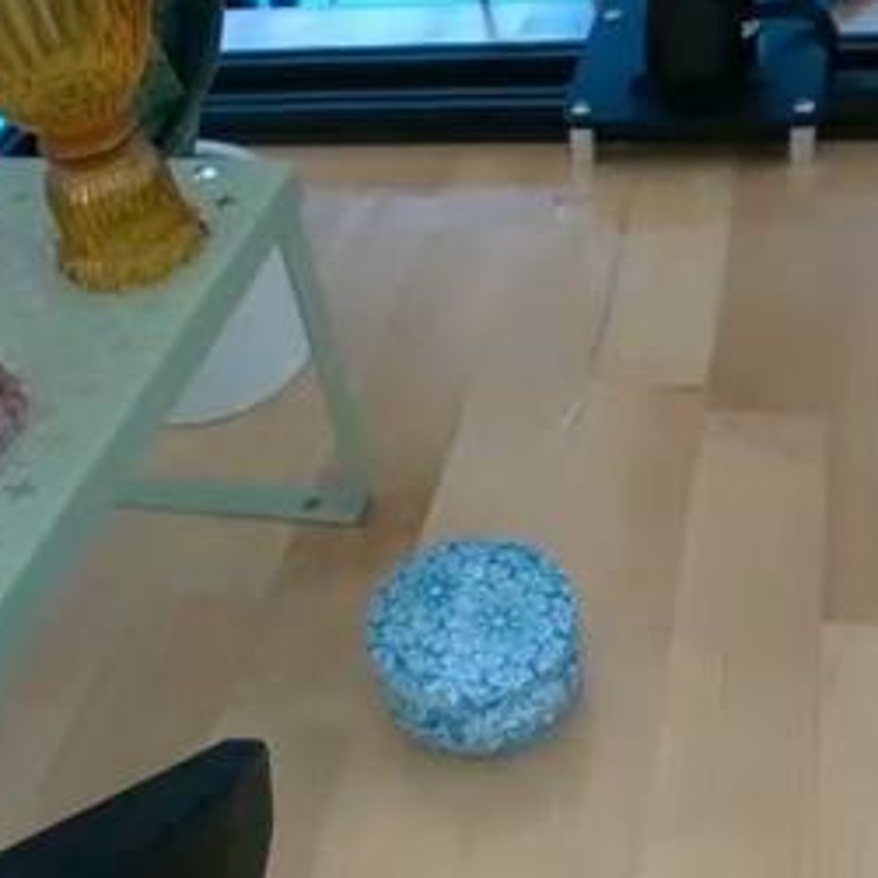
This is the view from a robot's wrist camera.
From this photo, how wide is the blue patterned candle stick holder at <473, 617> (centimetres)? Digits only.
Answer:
6.0
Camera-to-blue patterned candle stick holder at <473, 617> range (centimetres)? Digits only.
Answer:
32.4
